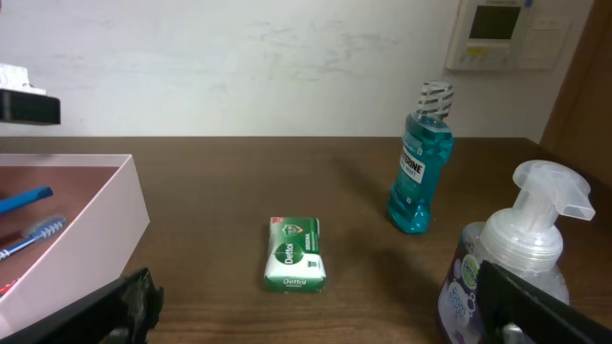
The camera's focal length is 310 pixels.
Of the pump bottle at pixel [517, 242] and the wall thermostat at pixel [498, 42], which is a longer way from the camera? the wall thermostat
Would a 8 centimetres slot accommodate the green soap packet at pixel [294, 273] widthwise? yes
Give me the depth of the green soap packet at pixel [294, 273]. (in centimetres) 28.5 centimetres
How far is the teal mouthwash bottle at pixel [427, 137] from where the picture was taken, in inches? 12.9 inches
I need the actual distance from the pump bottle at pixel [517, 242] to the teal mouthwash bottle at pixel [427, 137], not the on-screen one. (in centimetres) 15.8 centimetres
